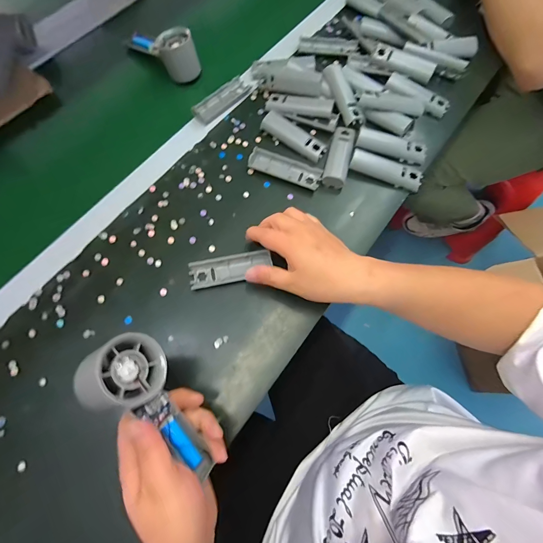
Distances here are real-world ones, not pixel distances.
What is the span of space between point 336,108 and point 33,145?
1.886 feet

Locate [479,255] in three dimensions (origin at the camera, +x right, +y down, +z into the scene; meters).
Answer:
(0.869, -0.065, 1.261)

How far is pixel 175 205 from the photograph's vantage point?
0.425m

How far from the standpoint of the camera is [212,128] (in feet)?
1.557

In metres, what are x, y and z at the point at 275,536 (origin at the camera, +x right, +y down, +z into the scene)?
(0.006, 0.357, 0.406)

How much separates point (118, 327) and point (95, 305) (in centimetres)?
4.4

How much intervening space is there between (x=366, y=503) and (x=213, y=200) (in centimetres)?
40.4

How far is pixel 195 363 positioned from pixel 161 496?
0.464 ft

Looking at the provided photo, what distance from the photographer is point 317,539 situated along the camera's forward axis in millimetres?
317

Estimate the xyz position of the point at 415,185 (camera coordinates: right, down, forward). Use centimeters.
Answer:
(20.6, -12.4, 43.3)

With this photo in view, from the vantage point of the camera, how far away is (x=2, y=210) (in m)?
0.590

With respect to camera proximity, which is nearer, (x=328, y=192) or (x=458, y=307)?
(x=458, y=307)

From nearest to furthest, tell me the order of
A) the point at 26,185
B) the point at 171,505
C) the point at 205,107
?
1. the point at 171,505
2. the point at 205,107
3. the point at 26,185

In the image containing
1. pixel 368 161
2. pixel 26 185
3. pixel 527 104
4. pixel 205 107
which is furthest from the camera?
pixel 527 104

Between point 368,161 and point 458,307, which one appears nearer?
point 458,307

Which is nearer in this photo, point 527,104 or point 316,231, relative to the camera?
point 316,231

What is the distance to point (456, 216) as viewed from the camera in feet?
3.126

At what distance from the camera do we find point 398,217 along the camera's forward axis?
1.223 m

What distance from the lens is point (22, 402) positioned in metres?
0.338

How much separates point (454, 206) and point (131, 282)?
35.74 inches

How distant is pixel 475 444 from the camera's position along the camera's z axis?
30.6cm

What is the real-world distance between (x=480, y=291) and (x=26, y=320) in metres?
0.528

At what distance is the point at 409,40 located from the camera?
520mm
